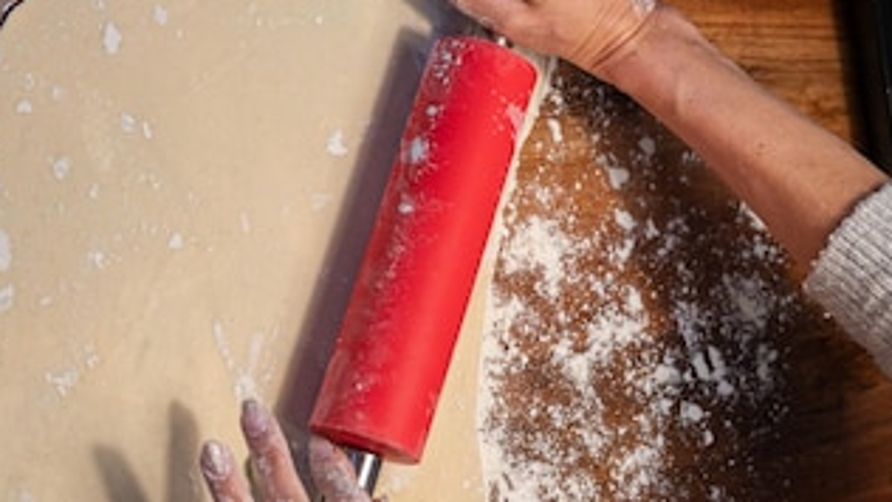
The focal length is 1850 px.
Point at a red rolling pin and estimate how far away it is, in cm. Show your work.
Position in the image: (424, 252)
Edge pixels: (362, 483), (492, 43)
Apparent size = √((492 − 362)² + (483 − 43)²) = 459 px
Physical size ≈ 23.0 cm
Distance = focal length × physical size ÷ apparent size = 1850 × 23.0 ÷ 459 = 92.7 cm
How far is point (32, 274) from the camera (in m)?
0.957
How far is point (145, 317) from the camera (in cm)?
96.3
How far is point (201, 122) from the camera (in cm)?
98.5
